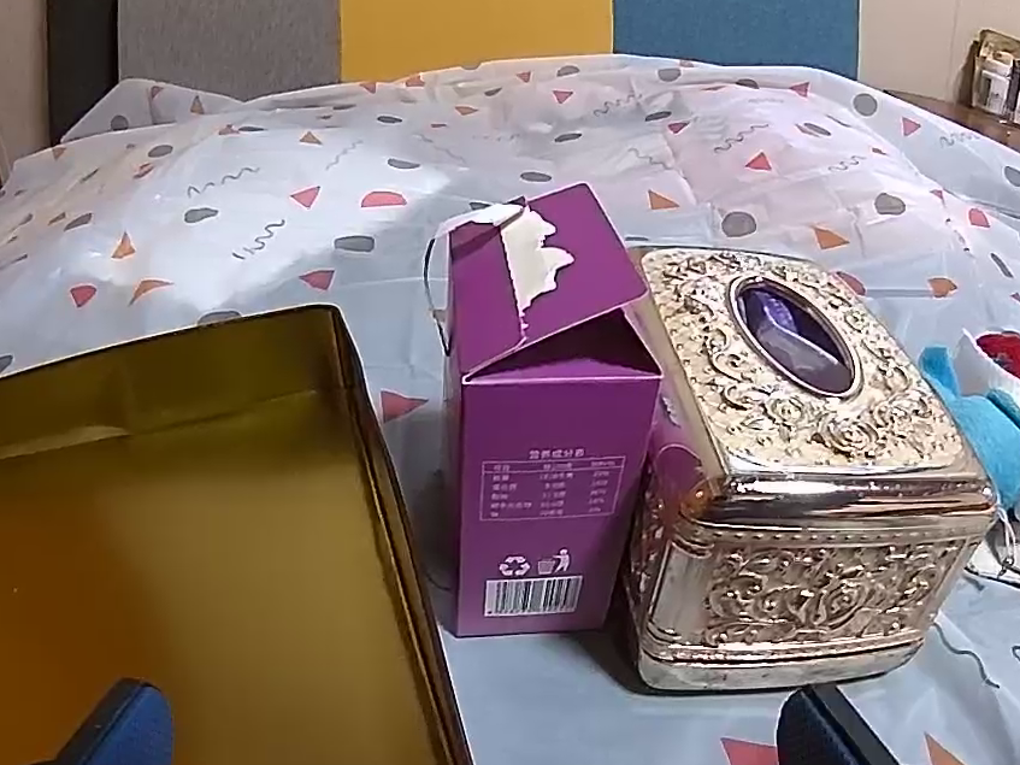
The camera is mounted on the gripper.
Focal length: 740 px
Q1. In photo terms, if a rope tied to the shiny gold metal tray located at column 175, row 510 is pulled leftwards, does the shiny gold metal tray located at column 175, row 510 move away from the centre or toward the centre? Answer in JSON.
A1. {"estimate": "away from the centre"}

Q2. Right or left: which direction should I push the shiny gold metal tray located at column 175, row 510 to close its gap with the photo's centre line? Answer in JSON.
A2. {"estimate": "right"}

